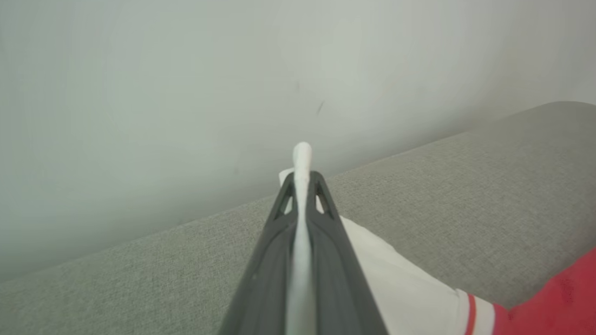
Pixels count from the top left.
**Tell me the distance between the surface at (554, 177) and the pale wall at (169, 76). Answer in centimeters.**
42.0

**What's the camera's distance to the pale wall at (169, 76), in centimeters?**
24.5

**What's the depth to the surface at (472, 98), in centimeters?**
47.7

**Would you say the surface at (554, 177) or the surface at (136, 80) is farther from the camera?**
surface at (554, 177)

**Quick one: depth of the surface at (44, 252), in centimeters?**
29.2

**Between the surface at (472, 98) and the surface at (184, 162), what's the distance, in centimeters?**
49.9

**is the surface at (298, 12) nearer to camera compared to the surface at (346, 49)**
yep

